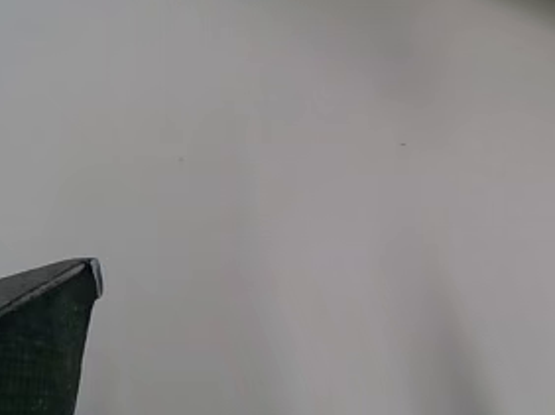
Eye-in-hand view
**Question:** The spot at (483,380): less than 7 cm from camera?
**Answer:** No

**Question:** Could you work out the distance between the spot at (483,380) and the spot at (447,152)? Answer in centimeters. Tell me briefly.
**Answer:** About 7.0 cm apart.

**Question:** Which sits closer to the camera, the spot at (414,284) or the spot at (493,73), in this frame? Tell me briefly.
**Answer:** The spot at (414,284), by the look of it.

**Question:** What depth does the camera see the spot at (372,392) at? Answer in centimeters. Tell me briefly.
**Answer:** Roughly 16.3 cm.

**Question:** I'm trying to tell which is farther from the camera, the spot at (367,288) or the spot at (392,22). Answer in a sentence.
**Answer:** The spot at (392,22) is deeper.

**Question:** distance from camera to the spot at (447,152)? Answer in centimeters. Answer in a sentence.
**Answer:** I'd say 20.7 cm.

